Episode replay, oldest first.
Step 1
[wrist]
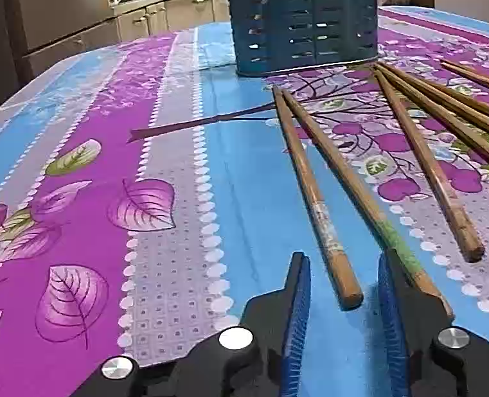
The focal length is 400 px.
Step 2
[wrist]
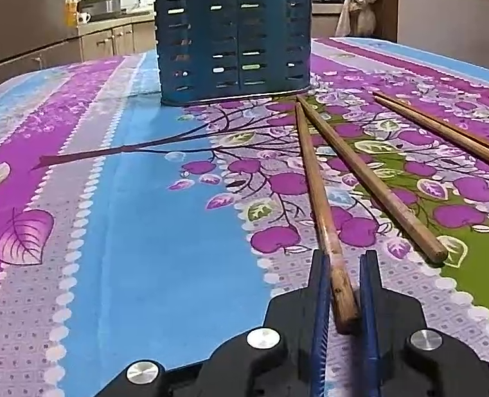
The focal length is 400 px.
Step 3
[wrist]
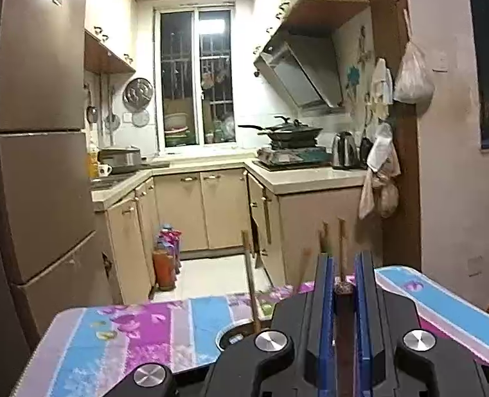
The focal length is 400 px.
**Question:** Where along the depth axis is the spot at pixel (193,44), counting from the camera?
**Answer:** 357.1 centimeters.

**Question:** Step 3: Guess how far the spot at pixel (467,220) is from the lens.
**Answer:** 162.2 centimeters.

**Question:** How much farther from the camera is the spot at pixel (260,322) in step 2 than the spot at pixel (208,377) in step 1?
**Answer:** 5.1 centimeters.

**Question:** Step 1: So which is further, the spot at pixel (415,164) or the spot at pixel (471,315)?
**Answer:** The spot at pixel (415,164).

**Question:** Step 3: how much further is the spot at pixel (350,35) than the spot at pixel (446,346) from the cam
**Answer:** 200.2 centimeters.

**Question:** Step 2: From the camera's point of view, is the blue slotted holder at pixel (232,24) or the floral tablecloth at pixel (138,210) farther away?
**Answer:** The blue slotted holder.

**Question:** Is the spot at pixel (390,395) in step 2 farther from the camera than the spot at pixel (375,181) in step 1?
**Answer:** Nope.

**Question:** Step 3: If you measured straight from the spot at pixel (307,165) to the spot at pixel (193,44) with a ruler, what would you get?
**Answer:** 196.2 centimeters.

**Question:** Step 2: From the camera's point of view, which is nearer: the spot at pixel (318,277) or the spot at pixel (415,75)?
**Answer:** The spot at pixel (318,277).

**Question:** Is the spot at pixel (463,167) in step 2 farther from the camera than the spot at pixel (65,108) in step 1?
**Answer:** Nope.

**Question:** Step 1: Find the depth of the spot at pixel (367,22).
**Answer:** 33.7 centimeters.

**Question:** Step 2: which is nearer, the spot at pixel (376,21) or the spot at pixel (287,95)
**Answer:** The spot at pixel (287,95).

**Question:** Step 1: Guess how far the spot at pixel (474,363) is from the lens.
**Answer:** 6.1 centimeters.

